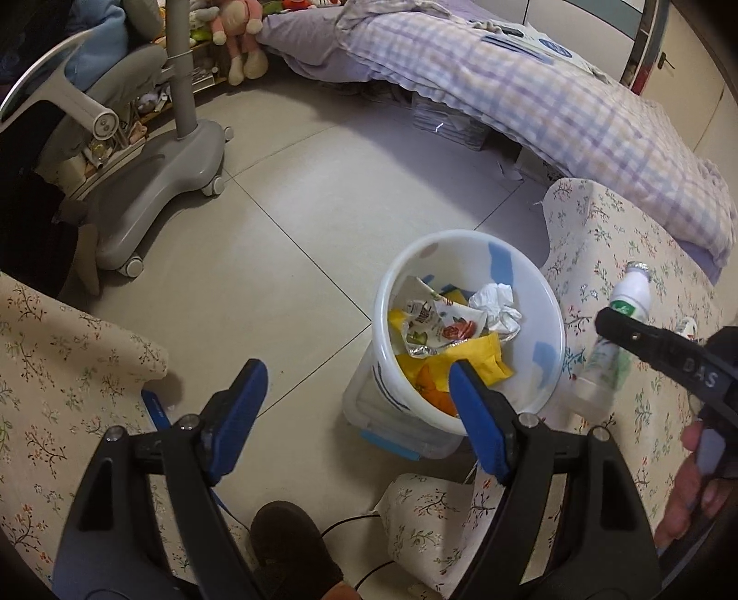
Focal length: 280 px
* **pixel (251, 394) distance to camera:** 3.6 in
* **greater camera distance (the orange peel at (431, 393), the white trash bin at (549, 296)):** The orange peel
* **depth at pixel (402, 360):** 11.9 in
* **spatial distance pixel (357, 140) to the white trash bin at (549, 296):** 30.4 in
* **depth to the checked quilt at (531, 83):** 14.8 in
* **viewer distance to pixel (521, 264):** 9.9 in
